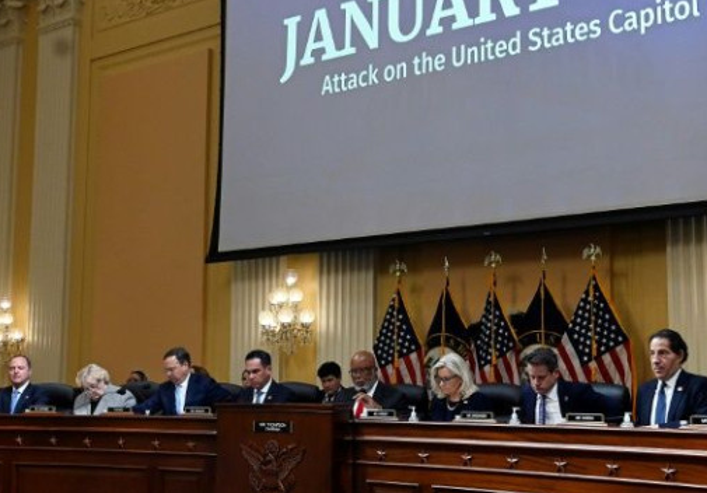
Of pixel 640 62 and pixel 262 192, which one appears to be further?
pixel 262 192

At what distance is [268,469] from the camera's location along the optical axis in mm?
4908

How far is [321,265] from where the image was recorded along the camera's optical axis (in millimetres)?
9411

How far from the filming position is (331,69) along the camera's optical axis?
28.5 feet

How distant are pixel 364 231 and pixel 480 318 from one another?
1061mm

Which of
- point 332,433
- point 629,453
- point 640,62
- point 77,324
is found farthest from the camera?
point 77,324

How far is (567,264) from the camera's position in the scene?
788cm

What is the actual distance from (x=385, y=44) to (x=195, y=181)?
9.52 ft

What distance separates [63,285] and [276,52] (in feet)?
12.3

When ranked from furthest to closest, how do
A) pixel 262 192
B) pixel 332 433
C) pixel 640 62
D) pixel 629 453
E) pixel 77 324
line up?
pixel 77 324, pixel 262 192, pixel 640 62, pixel 332 433, pixel 629 453

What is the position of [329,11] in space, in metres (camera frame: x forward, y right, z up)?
(8.72, -0.18, 1.80)

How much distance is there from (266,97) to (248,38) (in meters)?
0.60

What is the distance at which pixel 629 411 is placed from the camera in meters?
6.29

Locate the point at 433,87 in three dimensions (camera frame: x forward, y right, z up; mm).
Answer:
(7960, 560, 1115)

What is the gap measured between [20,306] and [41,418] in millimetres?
6287

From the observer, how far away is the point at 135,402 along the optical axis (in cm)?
676

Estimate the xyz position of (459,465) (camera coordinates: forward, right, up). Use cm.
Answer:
(444, 41, -85)

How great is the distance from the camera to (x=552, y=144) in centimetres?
733

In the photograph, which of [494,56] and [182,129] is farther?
[182,129]

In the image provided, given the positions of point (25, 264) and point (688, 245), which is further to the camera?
point (25, 264)

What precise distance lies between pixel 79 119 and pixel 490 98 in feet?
18.2

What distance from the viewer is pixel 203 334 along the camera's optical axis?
33.8ft

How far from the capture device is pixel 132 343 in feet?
35.5
